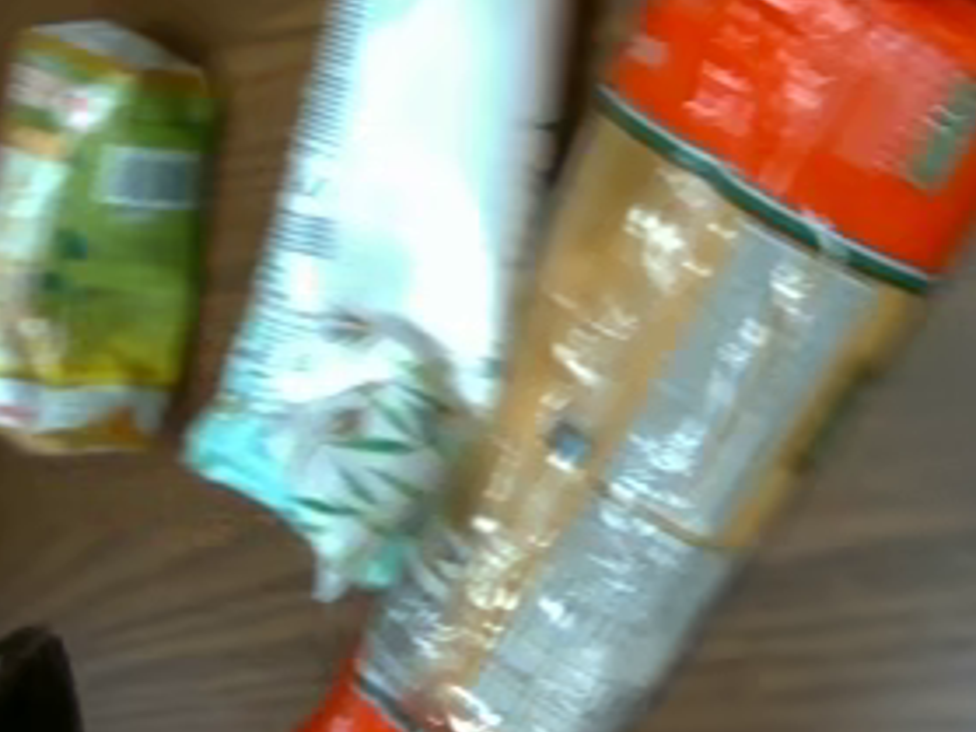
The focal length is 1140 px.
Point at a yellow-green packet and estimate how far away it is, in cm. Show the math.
Pixel: (82, 257)
Opposite edges: (63, 449), (105, 24)
Size in pixels = sqrt((105 - 63)^2 + (449 - 24)^2) = 427 px
True size: about 13.5 cm
Distance = focal length * true size / size in pixels = 1140 * 13.5 / 427 = 36.0 cm
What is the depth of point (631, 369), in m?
0.267
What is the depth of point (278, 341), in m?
0.283
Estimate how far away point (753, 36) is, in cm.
24.2
